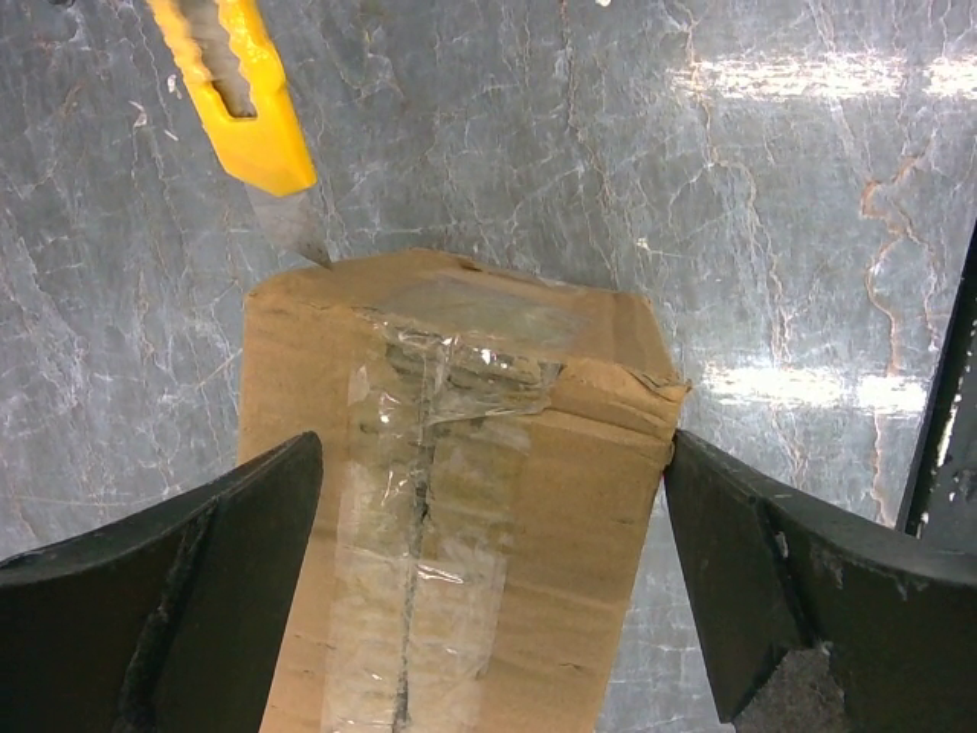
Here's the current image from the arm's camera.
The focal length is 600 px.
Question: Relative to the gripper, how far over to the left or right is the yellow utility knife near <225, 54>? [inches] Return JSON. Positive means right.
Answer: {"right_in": -2.1}

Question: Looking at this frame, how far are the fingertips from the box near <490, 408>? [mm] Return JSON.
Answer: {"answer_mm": 13}

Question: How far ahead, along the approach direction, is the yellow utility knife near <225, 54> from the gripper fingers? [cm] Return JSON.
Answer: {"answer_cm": 4.7}

